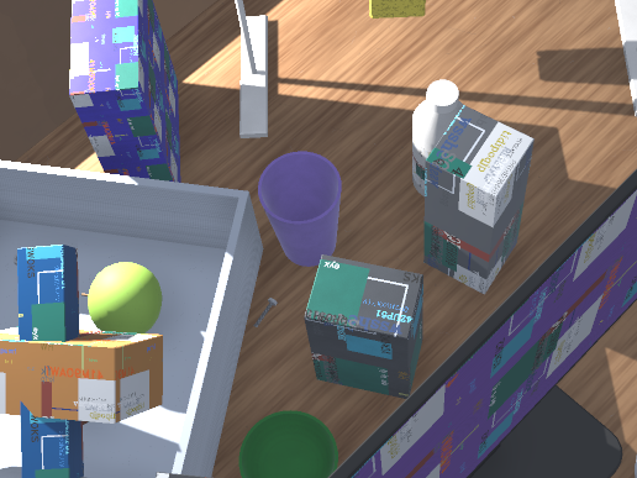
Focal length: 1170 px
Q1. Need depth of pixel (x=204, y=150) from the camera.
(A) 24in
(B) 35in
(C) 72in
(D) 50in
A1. (D)

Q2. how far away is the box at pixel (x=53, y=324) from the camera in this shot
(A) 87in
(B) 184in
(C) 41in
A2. (C)

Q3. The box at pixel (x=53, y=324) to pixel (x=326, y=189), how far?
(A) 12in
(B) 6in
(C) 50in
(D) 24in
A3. (A)

